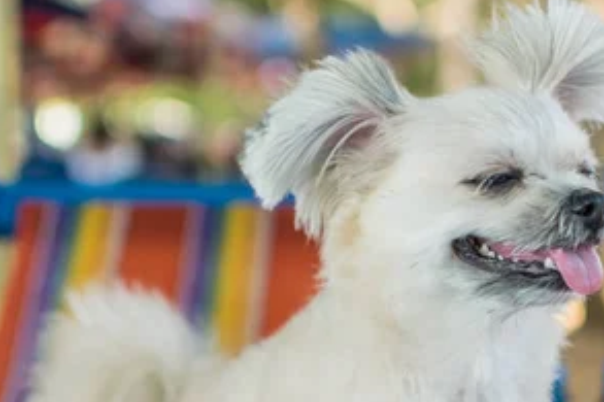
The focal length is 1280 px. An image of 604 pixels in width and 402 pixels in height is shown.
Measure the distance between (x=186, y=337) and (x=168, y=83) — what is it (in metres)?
18.4

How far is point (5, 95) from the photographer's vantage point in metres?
5.13

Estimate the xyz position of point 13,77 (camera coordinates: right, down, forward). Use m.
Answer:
(-1.16, -0.50, 5.23)

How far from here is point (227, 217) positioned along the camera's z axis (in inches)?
111

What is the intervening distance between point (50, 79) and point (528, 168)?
19542 mm

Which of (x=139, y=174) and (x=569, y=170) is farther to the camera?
(x=139, y=174)

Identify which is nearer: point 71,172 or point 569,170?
point 569,170

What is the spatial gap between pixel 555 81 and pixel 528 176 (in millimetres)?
212

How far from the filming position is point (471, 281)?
1637 millimetres

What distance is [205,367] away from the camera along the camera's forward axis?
6.88 ft

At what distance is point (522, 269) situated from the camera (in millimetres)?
1630

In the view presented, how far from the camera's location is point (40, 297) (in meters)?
2.71

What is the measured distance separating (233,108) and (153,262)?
29.5 metres

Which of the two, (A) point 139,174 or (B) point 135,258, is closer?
(B) point 135,258

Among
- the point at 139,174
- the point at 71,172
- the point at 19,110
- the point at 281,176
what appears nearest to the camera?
the point at 281,176

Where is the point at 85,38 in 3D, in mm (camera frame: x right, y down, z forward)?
(-2701, -2034, 16166)

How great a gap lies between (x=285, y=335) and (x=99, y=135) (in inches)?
574

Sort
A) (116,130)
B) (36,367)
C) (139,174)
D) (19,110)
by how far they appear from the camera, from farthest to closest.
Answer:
(116,130) > (139,174) > (19,110) > (36,367)

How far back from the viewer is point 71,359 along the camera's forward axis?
6.74ft

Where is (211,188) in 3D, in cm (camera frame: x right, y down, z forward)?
(-20, -3, 283)

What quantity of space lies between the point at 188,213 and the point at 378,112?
1165 millimetres

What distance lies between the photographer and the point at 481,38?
189 centimetres

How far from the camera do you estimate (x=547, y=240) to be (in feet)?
5.30
